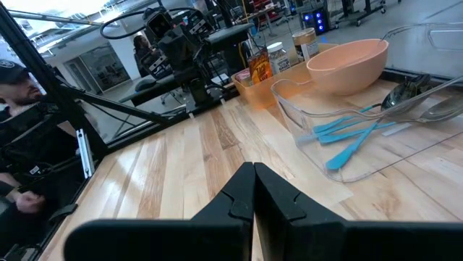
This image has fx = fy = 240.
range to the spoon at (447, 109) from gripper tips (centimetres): 37
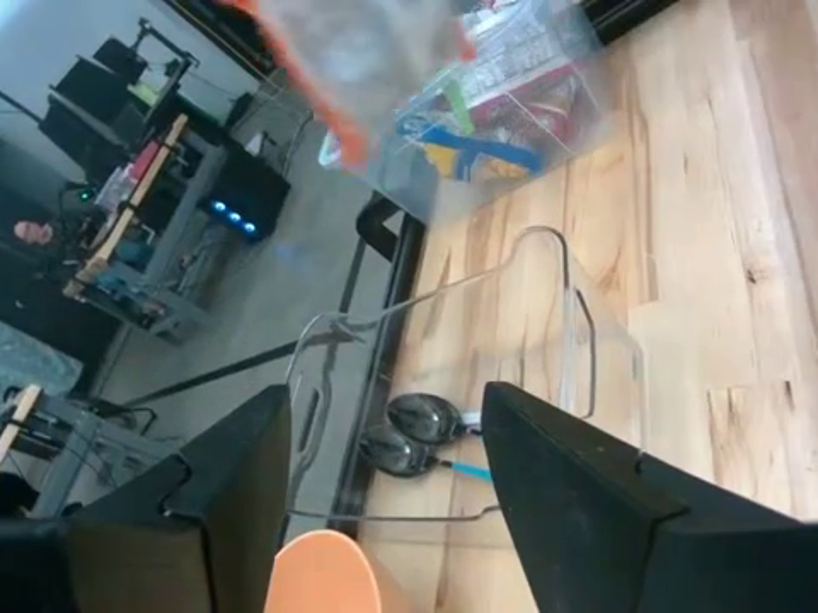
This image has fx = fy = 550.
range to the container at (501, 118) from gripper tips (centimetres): 44
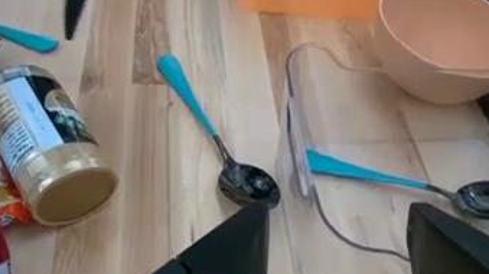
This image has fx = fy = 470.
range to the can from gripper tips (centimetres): 25
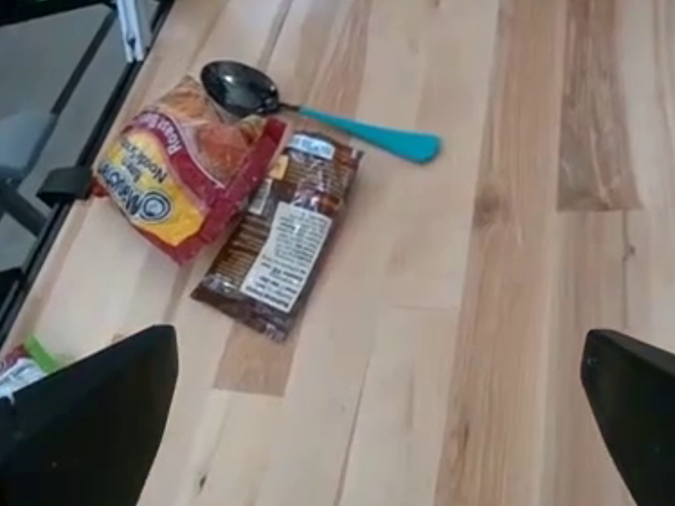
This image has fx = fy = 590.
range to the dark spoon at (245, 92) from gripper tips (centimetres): 34
